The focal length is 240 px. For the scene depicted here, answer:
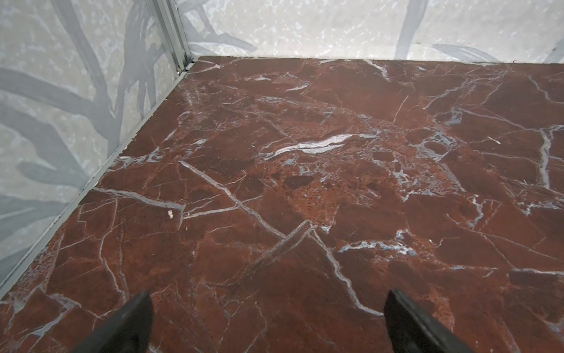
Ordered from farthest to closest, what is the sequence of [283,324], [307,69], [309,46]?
[309,46], [307,69], [283,324]

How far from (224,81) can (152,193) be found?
0.197 meters

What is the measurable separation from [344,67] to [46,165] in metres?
0.398

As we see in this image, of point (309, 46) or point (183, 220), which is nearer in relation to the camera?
point (183, 220)

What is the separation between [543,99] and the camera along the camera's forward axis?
0.937 ft

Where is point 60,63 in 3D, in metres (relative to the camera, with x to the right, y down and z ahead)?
(-0.255, -0.122, 0.255)

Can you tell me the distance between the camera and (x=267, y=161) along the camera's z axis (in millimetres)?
245

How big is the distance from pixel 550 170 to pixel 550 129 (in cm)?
6.1

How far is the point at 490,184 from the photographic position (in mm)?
217

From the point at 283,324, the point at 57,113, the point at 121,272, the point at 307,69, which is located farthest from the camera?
the point at 307,69

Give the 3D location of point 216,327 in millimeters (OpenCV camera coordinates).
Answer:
(-44, 93, 157)

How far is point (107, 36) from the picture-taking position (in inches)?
12.06

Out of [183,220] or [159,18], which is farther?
[159,18]

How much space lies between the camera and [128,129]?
359mm

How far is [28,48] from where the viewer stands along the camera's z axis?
226 millimetres

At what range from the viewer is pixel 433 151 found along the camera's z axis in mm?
244

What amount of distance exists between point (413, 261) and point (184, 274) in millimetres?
170

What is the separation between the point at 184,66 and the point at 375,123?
363 millimetres

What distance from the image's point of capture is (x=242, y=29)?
40.4 centimetres

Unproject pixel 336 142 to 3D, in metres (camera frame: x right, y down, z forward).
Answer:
(0.058, -0.034, 0.257)

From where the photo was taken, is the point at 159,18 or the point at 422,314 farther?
the point at 159,18

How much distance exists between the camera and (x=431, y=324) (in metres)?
0.077

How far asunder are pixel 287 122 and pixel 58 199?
11.30 inches
